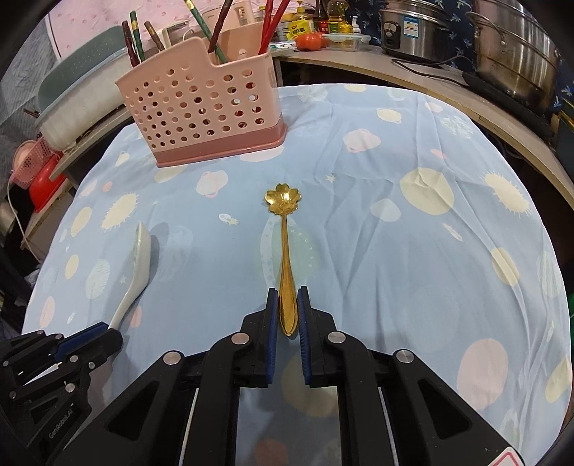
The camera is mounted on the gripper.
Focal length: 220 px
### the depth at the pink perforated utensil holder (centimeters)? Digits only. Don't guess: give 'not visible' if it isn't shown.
18.7

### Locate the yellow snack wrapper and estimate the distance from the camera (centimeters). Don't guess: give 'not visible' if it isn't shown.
not visible

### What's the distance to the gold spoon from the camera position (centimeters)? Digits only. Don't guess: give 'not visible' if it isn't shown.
15.6

